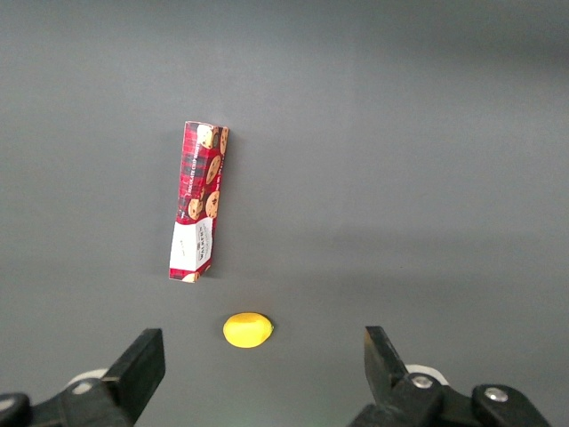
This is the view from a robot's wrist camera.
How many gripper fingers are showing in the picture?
There are two gripper fingers showing.
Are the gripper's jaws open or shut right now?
wide open
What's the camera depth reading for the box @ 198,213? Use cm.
50.1 cm
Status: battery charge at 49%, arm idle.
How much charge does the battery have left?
49%
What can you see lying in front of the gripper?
a cookie box and a yellow oval object
